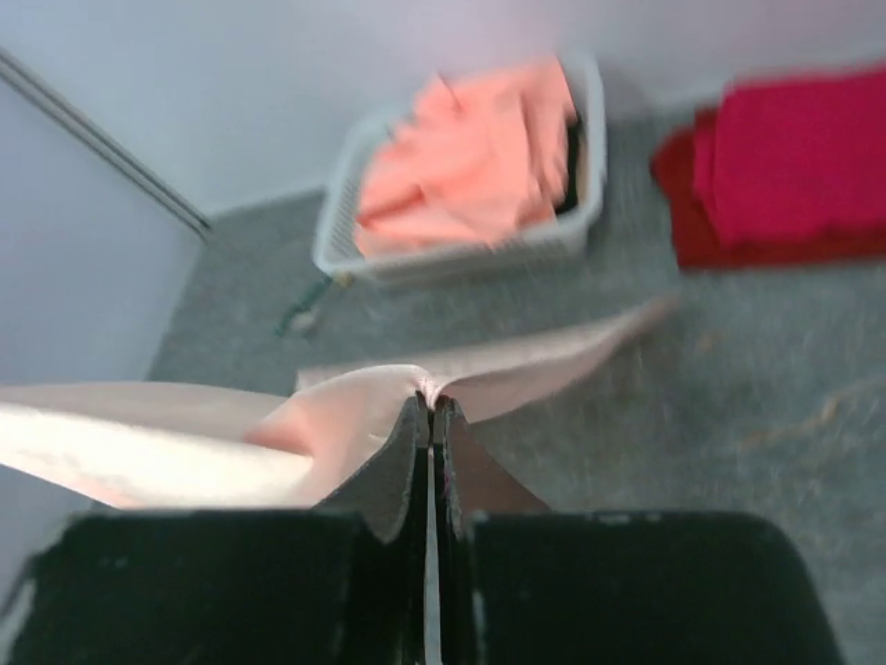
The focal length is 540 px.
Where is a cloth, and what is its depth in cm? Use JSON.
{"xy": [472, 172], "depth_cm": 63.2}
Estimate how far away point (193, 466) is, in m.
0.24
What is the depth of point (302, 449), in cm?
22.3
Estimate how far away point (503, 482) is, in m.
0.09
